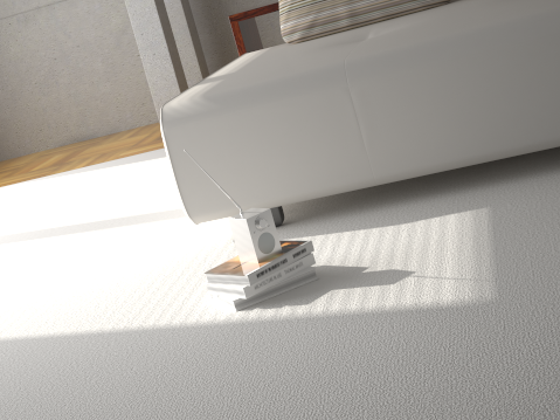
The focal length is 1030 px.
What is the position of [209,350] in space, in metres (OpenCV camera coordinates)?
(-0.18, 0.35, 2.68)

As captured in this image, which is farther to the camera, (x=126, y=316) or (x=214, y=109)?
(x=214, y=109)

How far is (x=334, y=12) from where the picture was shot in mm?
4636

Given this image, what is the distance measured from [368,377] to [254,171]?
1.41 meters

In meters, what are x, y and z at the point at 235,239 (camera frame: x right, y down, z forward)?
(-0.13, 0.08, 3.02)

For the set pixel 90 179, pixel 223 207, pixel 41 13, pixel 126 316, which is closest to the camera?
pixel 126 316

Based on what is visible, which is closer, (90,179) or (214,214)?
(214,214)

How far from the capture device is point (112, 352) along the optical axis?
9.39 ft

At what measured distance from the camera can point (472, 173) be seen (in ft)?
12.2

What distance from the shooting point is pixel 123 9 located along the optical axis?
762cm

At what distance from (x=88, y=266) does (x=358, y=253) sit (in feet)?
3.94

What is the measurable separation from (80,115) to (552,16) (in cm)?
519

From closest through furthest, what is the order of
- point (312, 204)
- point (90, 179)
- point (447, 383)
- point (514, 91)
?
point (447, 383), point (514, 91), point (312, 204), point (90, 179)

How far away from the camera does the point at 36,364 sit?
2931mm

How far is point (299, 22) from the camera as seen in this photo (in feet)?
15.4

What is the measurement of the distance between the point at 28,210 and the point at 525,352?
377 centimetres

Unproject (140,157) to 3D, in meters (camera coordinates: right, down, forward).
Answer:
(-0.84, -0.31, 6.26)

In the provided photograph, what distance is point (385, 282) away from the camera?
284 centimetres

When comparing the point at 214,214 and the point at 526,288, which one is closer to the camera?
the point at 526,288

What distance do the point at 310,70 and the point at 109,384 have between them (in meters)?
1.36

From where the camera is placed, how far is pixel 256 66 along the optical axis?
13.7 ft

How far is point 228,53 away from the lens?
7568 mm

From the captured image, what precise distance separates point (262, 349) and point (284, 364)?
143mm
